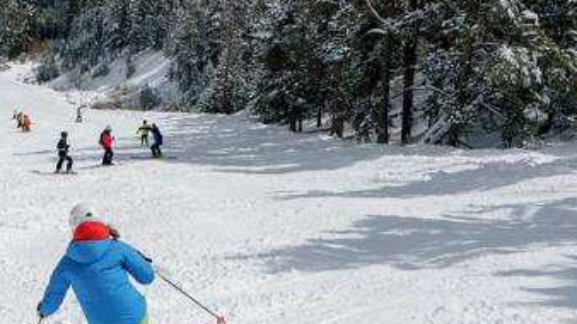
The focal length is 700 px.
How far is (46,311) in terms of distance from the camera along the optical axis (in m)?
6.32

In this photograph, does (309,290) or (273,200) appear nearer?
(309,290)

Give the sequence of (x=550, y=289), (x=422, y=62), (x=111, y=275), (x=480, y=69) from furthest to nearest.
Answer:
(x=422, y=62) > (x=480, y=69) > (x=550, y=289) > (x=111, y=275)

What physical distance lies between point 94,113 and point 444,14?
38616mm

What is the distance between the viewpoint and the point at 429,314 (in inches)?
304

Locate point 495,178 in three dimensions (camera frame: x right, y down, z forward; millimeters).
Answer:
(4885, 382, 17217)

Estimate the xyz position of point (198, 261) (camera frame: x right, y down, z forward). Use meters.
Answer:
(-1.40, 1.56, 10.78)

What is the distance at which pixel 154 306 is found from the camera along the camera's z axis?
8.70 metres

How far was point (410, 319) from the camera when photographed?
300 inches

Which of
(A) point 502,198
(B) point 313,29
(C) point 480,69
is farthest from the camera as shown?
(B) point 313,29

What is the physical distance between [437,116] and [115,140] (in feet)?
52.6

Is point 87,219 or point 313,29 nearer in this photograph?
point 87,219

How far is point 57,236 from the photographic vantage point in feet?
42.1

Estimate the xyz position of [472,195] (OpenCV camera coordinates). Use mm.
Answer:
(3950, 722, 15694)

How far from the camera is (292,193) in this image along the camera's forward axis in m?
17.1

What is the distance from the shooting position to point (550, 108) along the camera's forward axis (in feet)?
92.7

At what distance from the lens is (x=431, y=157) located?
21.1m

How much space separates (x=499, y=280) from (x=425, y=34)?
2069 centimetres

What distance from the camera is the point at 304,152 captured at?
25.8m

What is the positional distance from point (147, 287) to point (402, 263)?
3.64 meters

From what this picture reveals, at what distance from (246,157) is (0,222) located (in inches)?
512

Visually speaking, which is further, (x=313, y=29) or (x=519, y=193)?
(x=313, y=29)

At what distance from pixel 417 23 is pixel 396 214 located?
1491 centimetres
